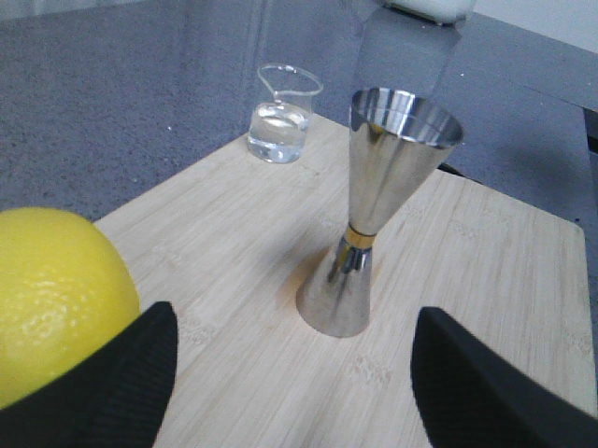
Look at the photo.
Using only one horizontal arrow key, which one, left or right, walks a crosshair from the jigger onto the lemon?

Left

In pixel coordinates, is x of the jigger minus x of the lemon negative or positive?

Positive

